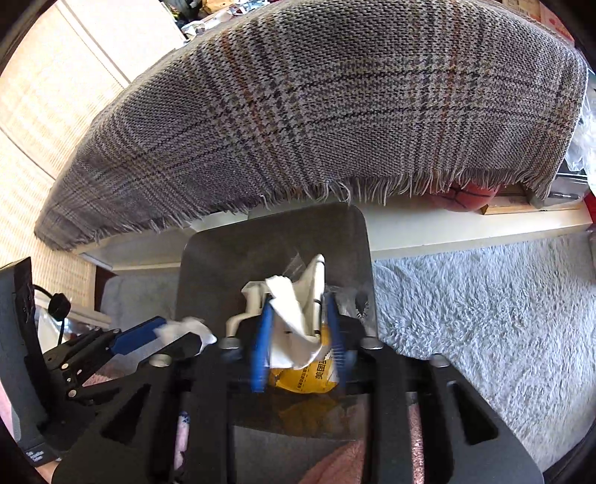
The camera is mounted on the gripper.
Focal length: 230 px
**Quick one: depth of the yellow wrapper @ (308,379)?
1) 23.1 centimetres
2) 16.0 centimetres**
1

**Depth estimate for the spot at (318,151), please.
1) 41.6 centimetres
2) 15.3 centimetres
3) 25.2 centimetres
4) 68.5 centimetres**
2

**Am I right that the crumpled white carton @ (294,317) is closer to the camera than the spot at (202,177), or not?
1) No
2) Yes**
2

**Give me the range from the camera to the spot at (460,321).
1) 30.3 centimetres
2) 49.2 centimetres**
1

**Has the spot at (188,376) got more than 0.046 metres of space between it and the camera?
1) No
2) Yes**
2

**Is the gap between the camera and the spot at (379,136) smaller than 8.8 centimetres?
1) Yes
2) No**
2

